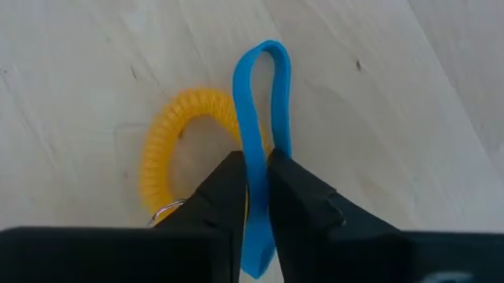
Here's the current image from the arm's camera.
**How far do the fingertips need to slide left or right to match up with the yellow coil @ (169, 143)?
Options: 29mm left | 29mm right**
29mm left

